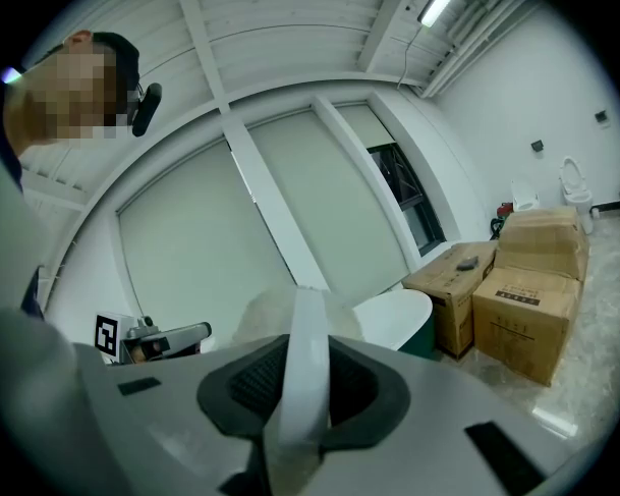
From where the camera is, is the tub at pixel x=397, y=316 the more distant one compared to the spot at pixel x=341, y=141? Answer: No
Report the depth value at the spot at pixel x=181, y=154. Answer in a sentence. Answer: In camera coordinates, the spot at pixel x=181, y=154 has a depth of 113.6 centimeters.
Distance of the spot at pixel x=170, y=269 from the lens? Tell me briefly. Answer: The depth of the spot at pixel x=170, y=269 is 109.5 centimeters.
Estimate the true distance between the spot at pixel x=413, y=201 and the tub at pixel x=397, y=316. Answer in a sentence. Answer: Between the spot at pixel x=413, y=201 and the tub at pixel x=397, y=316, the distance is 144.4 centimeters.
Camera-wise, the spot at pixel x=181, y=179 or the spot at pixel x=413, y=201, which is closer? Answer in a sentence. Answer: Of the two, the spot at pixel x=181, y=179 and the spot at pixel x=413, y=201, the one nearest the camera is the spot at pixel x=181, y=179.
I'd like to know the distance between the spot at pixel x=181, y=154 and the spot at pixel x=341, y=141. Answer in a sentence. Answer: The real-world distance between the spot at pixel x=181, y=154 and the spot at pixel x=341, y=141 is approximately 158.7 centimeters.
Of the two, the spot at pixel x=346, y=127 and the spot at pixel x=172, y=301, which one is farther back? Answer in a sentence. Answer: For the spot at pixel x=346, y=127 versus the spot at pixel x=172, y=301, the deeper object is the spot at pixel x=346, y=127.
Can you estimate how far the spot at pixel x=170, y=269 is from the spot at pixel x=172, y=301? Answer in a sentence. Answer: A straight line from the spot at pixel x=172, y=301 to the spot at pixel x=170, y=269 would be 29.9 centimeters long.
